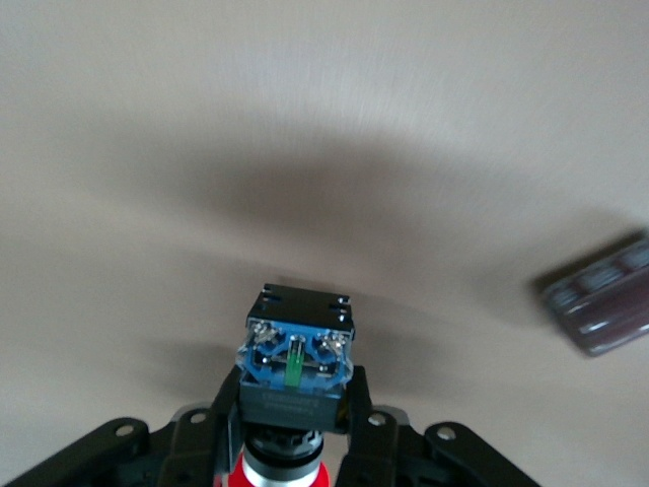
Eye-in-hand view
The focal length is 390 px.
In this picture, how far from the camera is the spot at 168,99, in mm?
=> 145 millimetres
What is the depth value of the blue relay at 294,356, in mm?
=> 131 millimetres
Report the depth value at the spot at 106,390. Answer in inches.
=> 7.0 inches
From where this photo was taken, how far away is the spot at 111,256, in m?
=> 0.161 metres
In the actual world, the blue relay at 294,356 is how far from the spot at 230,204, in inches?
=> 2.5 inches
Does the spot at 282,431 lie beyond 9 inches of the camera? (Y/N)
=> N
